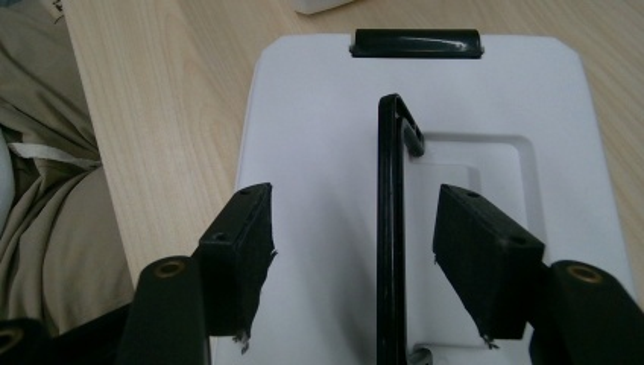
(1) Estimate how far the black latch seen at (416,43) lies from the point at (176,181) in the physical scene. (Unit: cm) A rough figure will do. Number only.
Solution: 16
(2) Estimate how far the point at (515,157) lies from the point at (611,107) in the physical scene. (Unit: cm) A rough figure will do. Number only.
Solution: 8
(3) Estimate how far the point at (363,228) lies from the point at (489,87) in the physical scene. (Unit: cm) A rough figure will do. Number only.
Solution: 11
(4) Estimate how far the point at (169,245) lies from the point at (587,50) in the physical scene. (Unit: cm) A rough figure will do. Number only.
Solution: 28
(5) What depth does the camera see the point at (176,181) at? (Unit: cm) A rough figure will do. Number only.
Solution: 20
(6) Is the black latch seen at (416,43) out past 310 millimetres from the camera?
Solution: No
